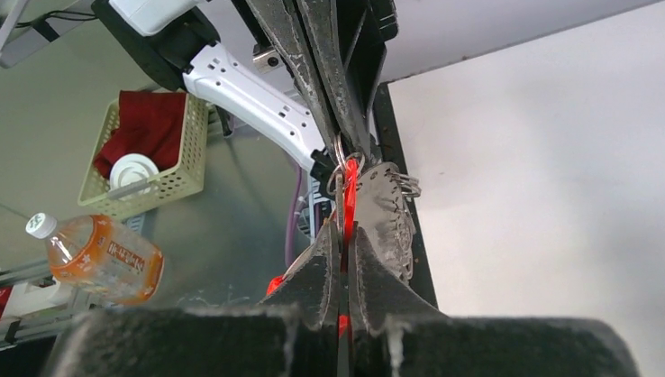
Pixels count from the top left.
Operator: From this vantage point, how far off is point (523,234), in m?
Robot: 0.495 metres.
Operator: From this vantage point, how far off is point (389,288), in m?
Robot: 0.087 metres.
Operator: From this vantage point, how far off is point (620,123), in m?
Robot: 0.533 metres.
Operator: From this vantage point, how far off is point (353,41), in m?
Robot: 0.163 metres.
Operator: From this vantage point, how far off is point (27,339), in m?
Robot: 0.664 metres.
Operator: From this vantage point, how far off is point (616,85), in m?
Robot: 0.567 metres.
